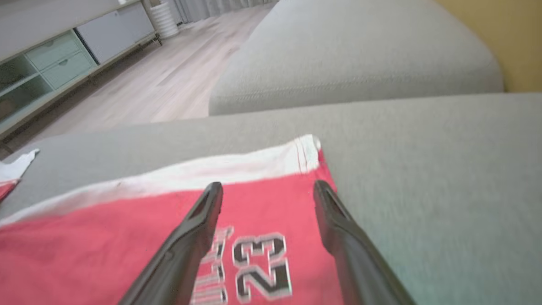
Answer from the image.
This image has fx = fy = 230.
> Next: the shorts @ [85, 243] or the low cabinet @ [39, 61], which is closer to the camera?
shorts
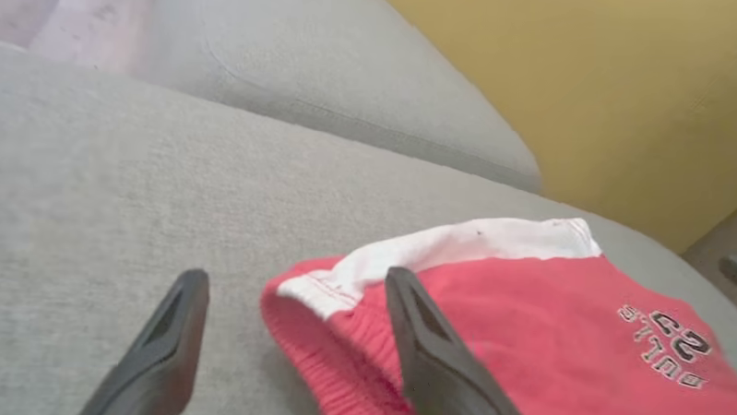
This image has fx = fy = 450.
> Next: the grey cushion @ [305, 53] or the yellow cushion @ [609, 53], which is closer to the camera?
grey cushion
